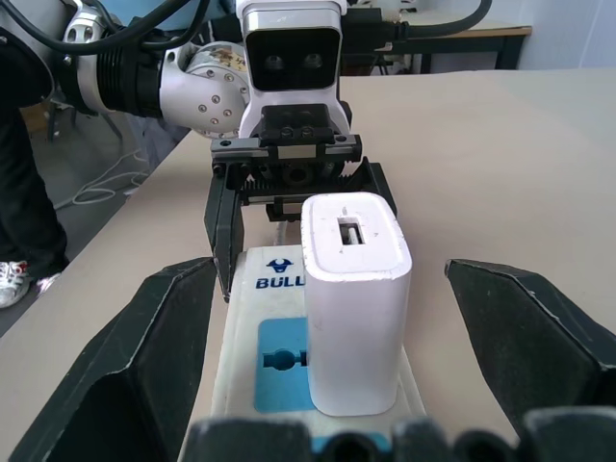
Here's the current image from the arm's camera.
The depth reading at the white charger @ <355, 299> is 9 centimetres.
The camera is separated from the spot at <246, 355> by 13 centimetres.
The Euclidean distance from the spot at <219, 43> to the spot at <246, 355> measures 23 centimetres.
